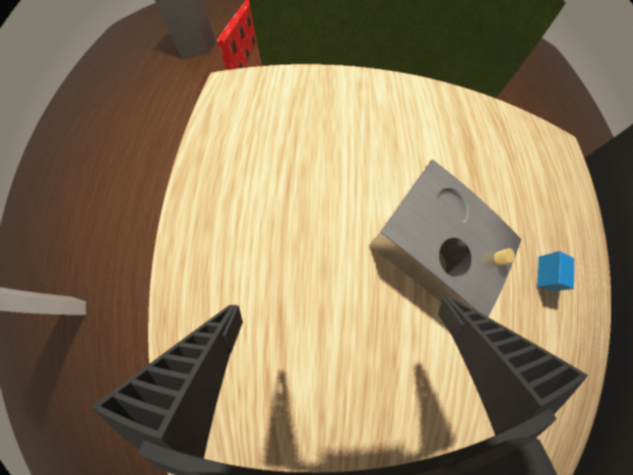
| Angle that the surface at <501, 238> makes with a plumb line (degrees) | 90 degrees |
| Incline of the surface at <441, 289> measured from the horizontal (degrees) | 90 degrees |
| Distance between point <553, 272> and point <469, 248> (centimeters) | 13.5 cm |
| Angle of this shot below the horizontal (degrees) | 76 degrees |
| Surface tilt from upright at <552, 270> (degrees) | 0 degrees |
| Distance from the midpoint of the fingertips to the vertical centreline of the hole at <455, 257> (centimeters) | 9.3 cm |
